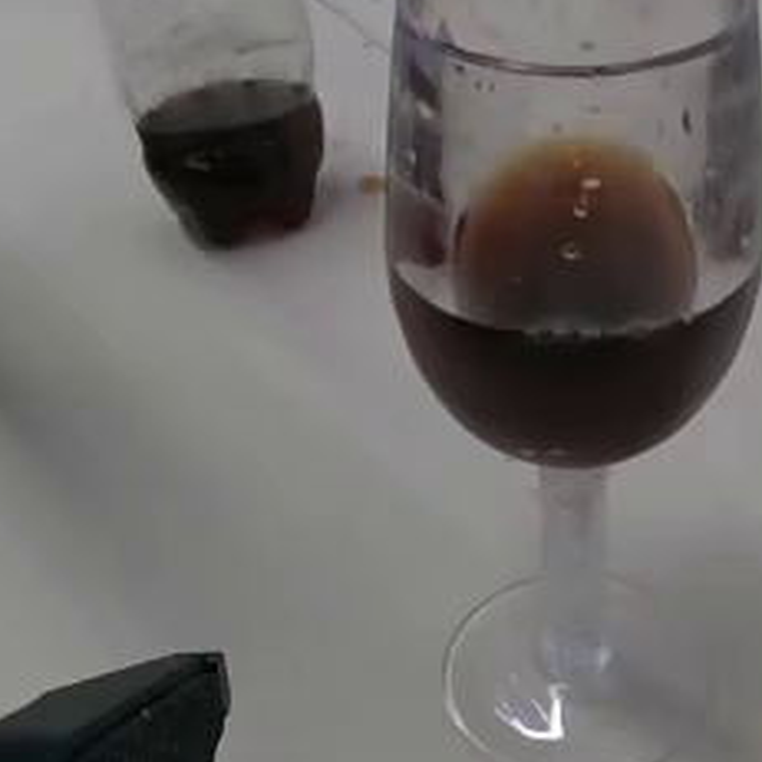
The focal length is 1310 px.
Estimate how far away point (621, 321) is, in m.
0.211
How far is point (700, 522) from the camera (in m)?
0.361
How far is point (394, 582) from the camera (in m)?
0.346
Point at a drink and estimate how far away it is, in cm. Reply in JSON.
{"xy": [229, 146], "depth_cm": 42.2}
